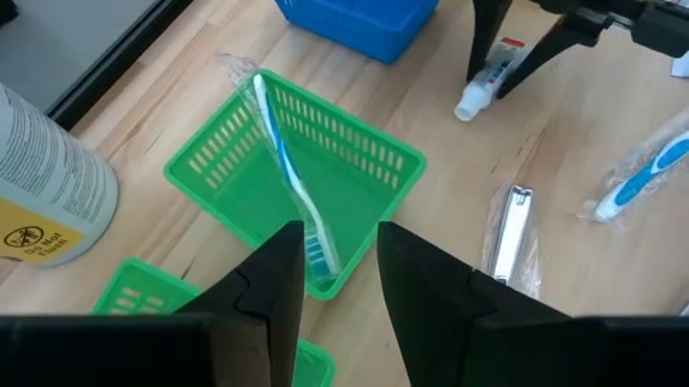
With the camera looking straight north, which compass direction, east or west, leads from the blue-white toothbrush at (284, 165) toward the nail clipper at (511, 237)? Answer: east
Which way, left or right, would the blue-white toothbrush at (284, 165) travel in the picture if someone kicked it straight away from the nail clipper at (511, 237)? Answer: left
